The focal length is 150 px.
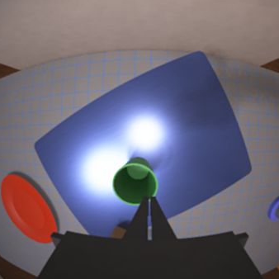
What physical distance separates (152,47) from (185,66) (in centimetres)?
54.6

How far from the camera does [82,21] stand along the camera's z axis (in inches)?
17.74

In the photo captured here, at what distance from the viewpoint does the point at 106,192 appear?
0.334 meters

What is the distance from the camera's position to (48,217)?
0.346 metres

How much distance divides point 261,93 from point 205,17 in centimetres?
36.7

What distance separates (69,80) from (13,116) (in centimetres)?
21.1

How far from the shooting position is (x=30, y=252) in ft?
1.305

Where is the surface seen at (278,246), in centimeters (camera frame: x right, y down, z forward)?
(59.6, 47.4, 33.7)

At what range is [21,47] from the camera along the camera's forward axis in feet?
1.703

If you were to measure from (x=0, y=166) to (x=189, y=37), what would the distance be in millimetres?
919

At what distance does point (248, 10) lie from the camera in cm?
28.3

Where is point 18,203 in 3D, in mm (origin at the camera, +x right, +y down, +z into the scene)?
(-404, 203, 359)

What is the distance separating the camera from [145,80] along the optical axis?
0.984ft

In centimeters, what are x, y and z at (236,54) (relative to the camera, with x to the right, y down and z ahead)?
(53.9, -49.2, 64.6)

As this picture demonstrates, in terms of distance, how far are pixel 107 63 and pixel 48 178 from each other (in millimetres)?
318

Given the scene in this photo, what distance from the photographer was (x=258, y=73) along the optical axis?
27.7 cm

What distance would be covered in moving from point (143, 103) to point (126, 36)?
0.513 meters

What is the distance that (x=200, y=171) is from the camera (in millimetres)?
315
